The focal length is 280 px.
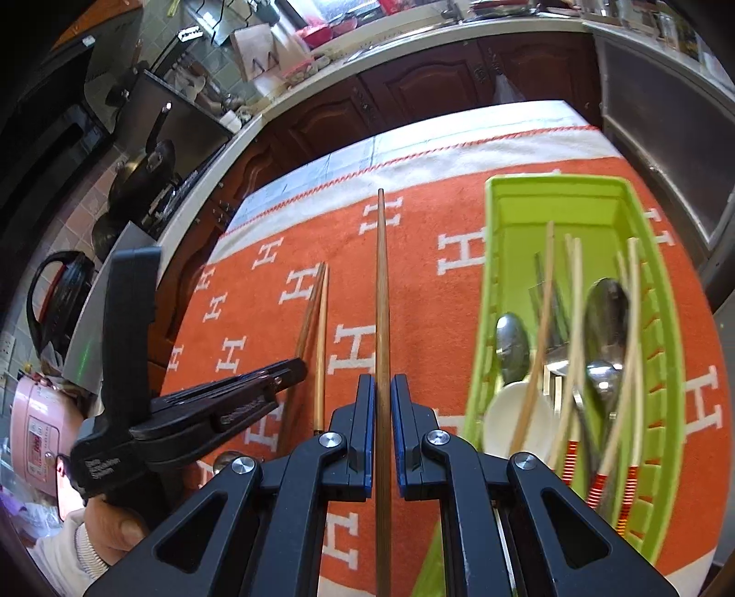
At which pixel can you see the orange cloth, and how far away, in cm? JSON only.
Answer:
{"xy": [414, 294], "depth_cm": 22.5}

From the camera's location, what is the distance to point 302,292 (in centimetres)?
28.8

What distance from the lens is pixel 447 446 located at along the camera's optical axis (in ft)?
0.253

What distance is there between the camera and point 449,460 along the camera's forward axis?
7.1cm

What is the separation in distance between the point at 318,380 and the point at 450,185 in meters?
0.230

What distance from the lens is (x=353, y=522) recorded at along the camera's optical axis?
15.6cm

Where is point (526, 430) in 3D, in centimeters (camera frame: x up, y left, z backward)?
(-6.0, -7.6, -12.5)

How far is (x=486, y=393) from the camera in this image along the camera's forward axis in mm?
135

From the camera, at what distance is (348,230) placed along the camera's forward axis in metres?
0.303

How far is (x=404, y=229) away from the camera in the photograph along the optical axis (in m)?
0.265

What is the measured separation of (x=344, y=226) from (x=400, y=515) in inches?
11.21

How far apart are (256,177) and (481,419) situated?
86.4cm

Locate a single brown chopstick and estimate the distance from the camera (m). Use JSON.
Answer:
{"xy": [381, 294], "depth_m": 0.155}

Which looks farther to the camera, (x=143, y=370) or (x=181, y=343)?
(x=181, y=343)

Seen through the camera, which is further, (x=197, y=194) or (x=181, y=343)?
(x=197, y=194)

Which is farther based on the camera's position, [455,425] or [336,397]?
[336,397]

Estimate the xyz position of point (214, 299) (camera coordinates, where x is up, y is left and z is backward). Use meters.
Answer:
(0.025, 0.255, -0.384)

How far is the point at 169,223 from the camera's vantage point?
1.612 feet

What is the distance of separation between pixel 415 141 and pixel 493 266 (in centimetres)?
29.6
